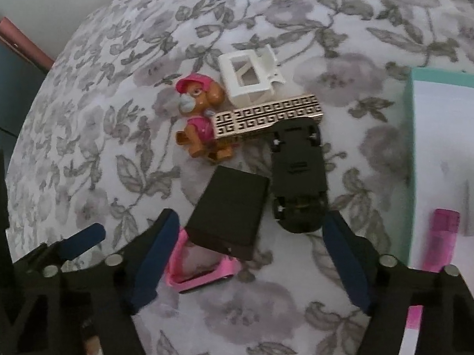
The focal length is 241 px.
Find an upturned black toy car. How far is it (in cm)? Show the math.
Pixel: (298, 181)
Endpoints: (291, 118), (303, 233)
Size in pixels = sqrt((303 - 291)^2 + (233 - 118)^2) = 116 px
Actual size: about 7.5 cm
Depth = focal length * actual size / size in pixels = 241 * 7.5 / 116 = 15.6 cm
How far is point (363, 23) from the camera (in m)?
0.195
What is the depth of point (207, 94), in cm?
19.3
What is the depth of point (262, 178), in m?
0.158
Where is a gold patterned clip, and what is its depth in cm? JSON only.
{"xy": [267, 116], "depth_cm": 16.9}
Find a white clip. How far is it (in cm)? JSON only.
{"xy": [247, 79], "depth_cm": 18.9}
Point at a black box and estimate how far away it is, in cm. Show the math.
Pixel: (230, 212)
Endpoints: (196, 204), (261, 221)
Size in pixels = sqrt((261 - 196)^2 + (221 - 204)^2) = 67 px
Actual size: about 4.0 cm
Depth = focal length * actual size / size in pixels = 241 * 4.0 / 67 = 14.4 cm
